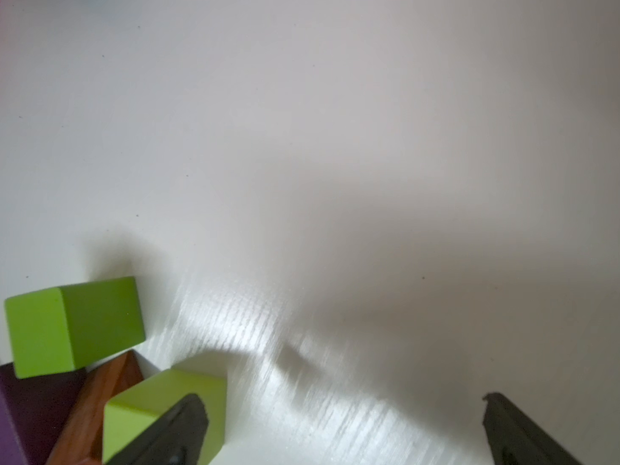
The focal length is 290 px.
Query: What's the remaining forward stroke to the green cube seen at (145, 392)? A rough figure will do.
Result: Roughly 0.01 m ahead of the tips.
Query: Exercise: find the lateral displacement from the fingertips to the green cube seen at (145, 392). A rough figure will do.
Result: Estimate: 0.07 m left.
